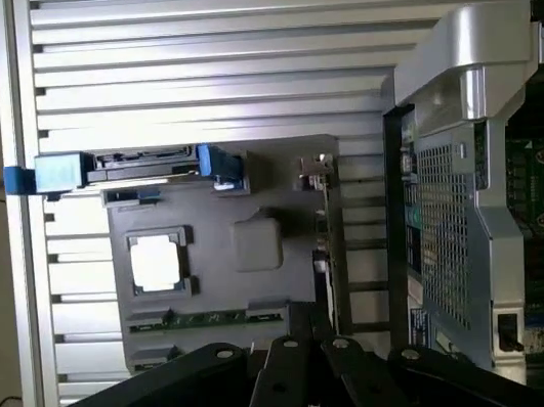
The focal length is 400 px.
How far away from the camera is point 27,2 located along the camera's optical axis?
38.0 centimetres

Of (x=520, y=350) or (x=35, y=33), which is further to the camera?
(x=35, y=33)

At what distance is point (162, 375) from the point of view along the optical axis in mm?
92

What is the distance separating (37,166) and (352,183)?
254 mm

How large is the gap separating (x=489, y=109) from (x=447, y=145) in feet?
0.165

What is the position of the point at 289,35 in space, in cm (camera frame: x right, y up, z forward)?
(1.6, 15.5, 36.9)

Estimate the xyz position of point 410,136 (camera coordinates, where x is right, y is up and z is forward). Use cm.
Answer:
(11.2, 5.4, 32.5)

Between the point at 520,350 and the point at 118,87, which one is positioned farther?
the point at 118,87

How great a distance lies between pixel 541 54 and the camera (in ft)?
0.658

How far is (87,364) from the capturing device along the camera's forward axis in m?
0.390

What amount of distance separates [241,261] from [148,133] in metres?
0.200

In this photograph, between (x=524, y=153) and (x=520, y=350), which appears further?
(x=524, y=153)

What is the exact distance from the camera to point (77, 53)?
0.379 meters

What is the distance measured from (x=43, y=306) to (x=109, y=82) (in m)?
0.226

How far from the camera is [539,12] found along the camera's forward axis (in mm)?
197

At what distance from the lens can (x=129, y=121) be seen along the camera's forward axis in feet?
1.241

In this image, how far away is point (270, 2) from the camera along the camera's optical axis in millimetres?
369

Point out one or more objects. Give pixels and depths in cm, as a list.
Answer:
- holder (215, 262): 37.4 cm
- disk (143, 168): 22.2 cm
